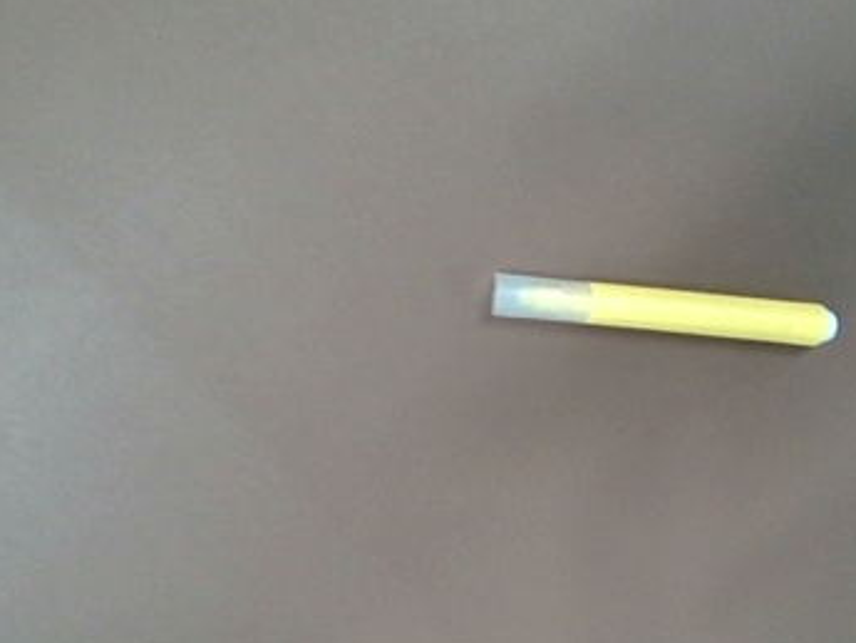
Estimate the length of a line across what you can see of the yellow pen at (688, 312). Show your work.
True size: about 13.5 cm
Endpoints: (493, 293), (837, 327)
Apparent size = sqrt((837 - 493)^2 + (327 - 293)^2) = 346 px
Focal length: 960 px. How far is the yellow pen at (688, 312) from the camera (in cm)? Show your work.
Distance from the camera = focal length * true size / apparent size = 960 * 13.5 / 346 = 37.5 cm
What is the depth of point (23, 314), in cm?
34.4
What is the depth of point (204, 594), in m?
0.38
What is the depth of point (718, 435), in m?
0.39
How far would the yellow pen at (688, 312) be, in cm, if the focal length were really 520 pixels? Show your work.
Distance from the camera = focal length * true size / apparent size = 520 * 13.5 / 346 = 20.3 cm
